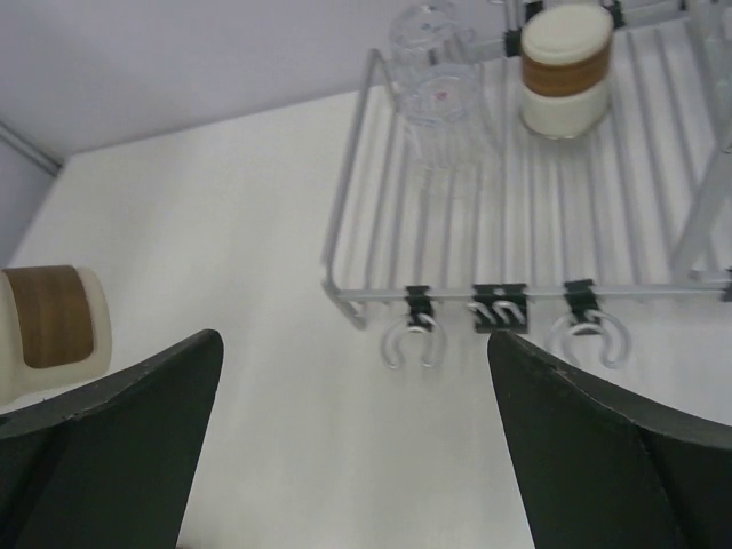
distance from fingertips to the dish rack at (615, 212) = 34.4 centimeters
